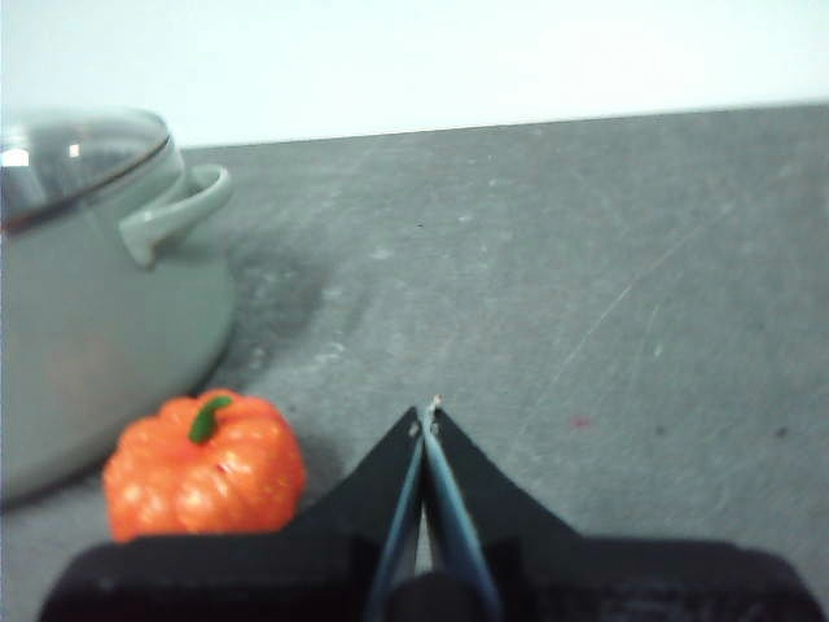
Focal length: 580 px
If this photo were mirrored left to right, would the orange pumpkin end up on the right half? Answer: Yes.
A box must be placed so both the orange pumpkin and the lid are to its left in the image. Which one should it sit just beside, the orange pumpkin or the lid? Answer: The orange pumpkin.
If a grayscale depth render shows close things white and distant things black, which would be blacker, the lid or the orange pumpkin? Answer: The lid.
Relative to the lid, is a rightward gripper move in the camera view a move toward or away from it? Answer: Away from.
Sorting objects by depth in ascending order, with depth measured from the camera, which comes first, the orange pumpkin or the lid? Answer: The orange pumpkin.
